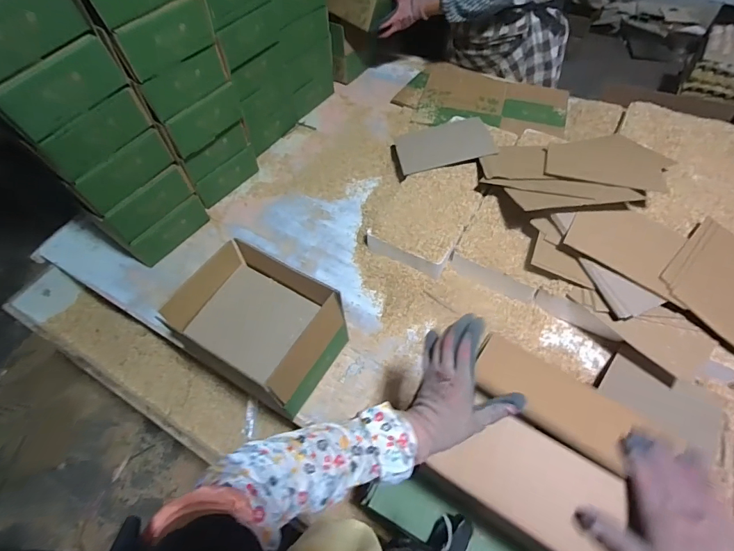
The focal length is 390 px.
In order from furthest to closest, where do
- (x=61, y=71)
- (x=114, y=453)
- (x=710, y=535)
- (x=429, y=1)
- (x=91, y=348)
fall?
(x=114, y=453) → (x=429, y=1) → (x=91, y=348) → (x=61, y=71) → (x=710, y=535)

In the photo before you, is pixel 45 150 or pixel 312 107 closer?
pixel 45 150

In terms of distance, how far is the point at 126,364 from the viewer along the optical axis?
904mm

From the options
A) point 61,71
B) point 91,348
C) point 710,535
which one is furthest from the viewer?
point 91,348

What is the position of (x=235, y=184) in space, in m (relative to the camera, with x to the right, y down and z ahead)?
(-0.343, -0.238, 1.027)

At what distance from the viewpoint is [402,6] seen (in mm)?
1099

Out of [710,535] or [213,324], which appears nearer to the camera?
[710,535]

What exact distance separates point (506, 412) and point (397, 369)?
1.189 feet

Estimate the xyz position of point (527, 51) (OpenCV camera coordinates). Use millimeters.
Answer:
(482, -670, 1182)

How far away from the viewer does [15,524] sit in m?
1.308

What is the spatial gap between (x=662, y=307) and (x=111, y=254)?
1165 millimetres

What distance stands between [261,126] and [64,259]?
579 mm

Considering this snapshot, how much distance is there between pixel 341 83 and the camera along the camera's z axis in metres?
1.278

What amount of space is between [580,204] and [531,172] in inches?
5.80

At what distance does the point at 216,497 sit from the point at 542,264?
687mm

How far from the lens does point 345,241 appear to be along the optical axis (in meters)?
0.948

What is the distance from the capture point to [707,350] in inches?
27.67

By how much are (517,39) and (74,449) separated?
1.943 metres

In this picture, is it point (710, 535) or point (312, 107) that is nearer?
point (710, 535)

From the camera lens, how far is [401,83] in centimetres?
127.0

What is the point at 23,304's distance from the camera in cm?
89.5

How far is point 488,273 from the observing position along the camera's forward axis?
2.814 feet

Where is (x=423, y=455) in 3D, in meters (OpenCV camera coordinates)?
(0.061, 0.194, 0.426)
